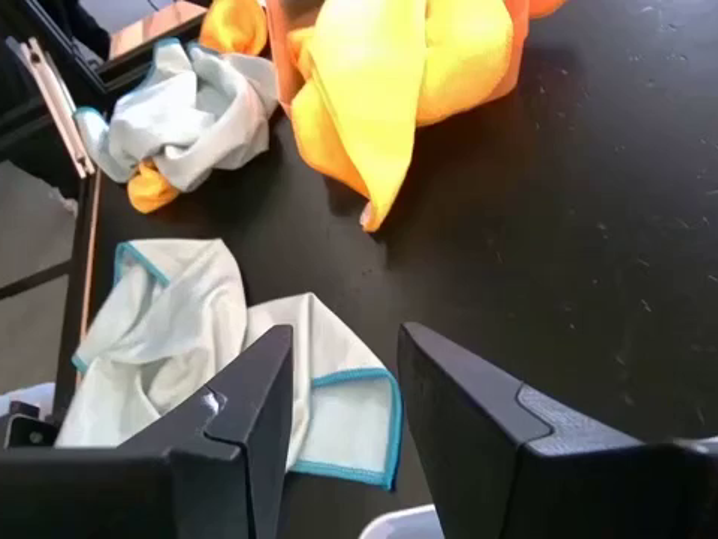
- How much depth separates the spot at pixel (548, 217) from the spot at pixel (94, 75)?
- 22.6 centimeters
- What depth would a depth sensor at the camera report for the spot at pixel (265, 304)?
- 34.6 centimeters
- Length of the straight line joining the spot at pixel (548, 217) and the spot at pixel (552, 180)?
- 3.1 centimeters
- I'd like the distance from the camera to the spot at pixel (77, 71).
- 53.0 centimeters
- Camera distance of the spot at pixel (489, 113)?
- 39.2 centimeters
